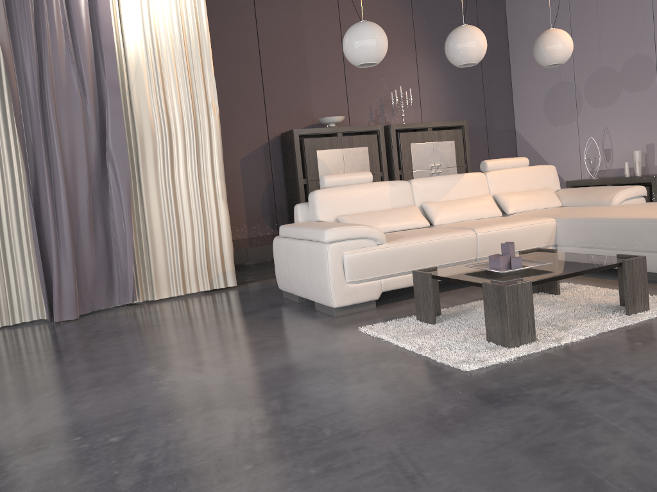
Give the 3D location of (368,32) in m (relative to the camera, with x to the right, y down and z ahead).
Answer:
(0.26, -1.21, 3.69)

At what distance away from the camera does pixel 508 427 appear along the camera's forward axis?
172 centimetres

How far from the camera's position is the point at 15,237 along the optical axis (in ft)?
13.3

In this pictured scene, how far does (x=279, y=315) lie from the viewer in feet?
11.6

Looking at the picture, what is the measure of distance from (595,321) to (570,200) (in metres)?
2.21

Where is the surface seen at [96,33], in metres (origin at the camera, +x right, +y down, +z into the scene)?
(-1.71, -1.36, 4.19)

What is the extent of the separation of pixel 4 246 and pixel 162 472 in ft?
9.91

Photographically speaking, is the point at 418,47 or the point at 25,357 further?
the point at 418,47

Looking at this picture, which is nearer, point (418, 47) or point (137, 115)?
point (137, 115)

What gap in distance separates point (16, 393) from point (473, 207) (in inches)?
128

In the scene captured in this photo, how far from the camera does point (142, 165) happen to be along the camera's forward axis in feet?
14.4

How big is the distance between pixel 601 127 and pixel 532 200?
7.95 feet

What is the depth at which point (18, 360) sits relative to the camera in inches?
121

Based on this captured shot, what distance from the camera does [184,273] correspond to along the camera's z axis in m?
4.58

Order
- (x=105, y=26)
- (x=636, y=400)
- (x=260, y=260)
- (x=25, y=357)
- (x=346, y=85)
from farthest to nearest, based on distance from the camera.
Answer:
1. (x=346, y=85)
2. (x=260, y=260)
3. (x=105, y=26)
4. (x=25, y=357)
5. (x=636, y=400)

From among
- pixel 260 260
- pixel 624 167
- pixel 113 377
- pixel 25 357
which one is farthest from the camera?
pixel 624 167

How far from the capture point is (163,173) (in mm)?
4477

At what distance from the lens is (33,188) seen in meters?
4.02

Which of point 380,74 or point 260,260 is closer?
point 260,260

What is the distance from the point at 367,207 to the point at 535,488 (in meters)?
2.86

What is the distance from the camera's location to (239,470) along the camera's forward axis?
1618 millimetres

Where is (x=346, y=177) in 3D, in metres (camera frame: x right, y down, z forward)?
(0.13, -0.30, 4.19)

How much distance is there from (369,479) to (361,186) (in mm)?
2821
